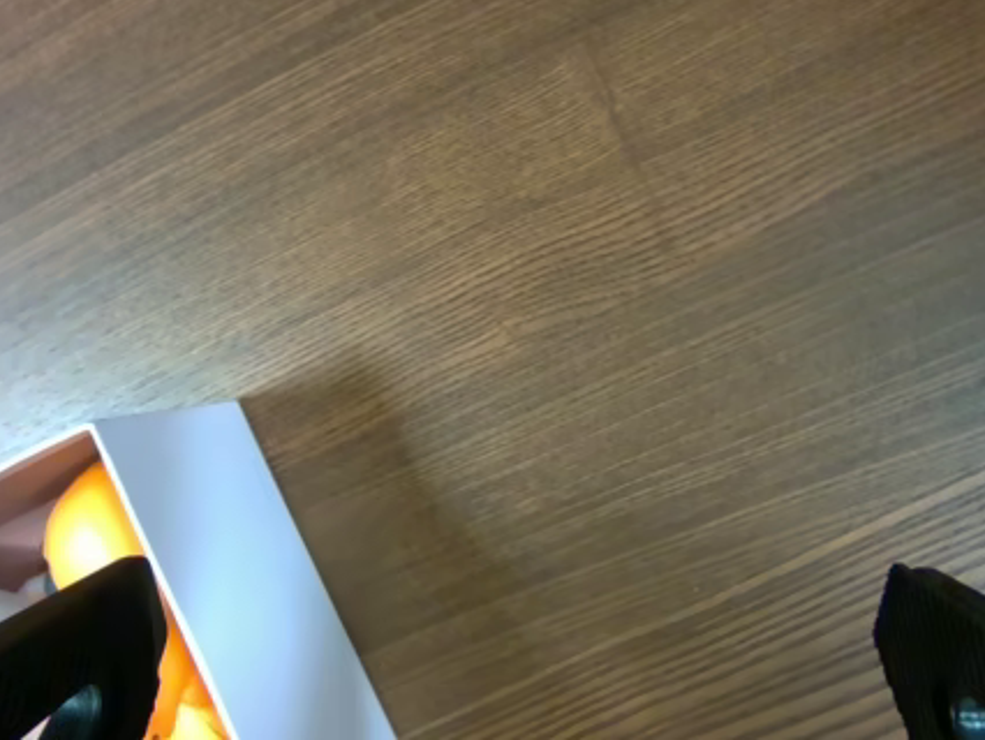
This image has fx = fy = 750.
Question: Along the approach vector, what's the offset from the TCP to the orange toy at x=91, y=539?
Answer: 12.7 centimetres

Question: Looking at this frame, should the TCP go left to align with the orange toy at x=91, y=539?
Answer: Yes

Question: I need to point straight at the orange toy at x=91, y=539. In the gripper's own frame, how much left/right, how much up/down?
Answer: Left by 15.3 centimetres and down by 10.2 centimetres

